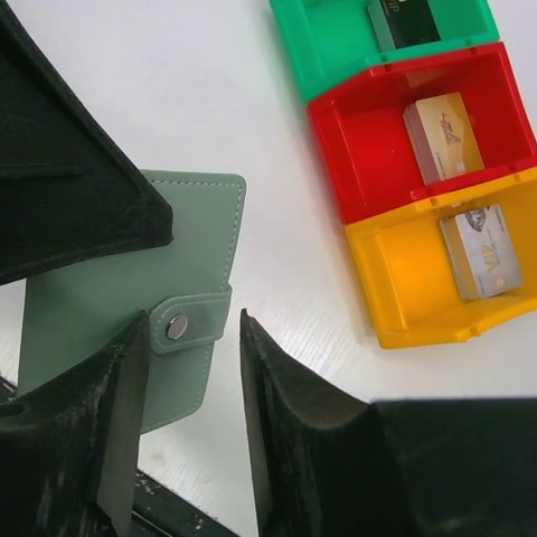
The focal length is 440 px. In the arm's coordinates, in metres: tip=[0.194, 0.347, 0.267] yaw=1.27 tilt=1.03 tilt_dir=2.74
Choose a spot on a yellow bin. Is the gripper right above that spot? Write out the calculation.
Yellow bin: pixel (399, 251)
Going straight down, the gripper lands at: (191, 329)
Error right in the picture: about 0.239 m
Error up in the picture: about 0.079 m
Picture right, in the arm's axes = (cos(yaw), sin(yaw)) = (cos(1.27), sin(1.27)) = (0.296, 0.955)
Picture up, in the arm's axes = (-sin(yaw), cos(yaw)) = (-0.955, 0.296)
Move = error right * picture right + error up * picture up = 0.239 * (0.296, 0.955) + 0.079 * (-0.955, 0.296) = (-0.005, 0.252) m
New position = tip + move = (0.194, 0.347) + (-0.005, 0.252) = (0.189, 0.599) m
Length of the move = sqrt((-0.005)^2 + 0.252^2) = 0.252 m
Lined up (within 0.02 m)? 0.252 >= 0.02, so no
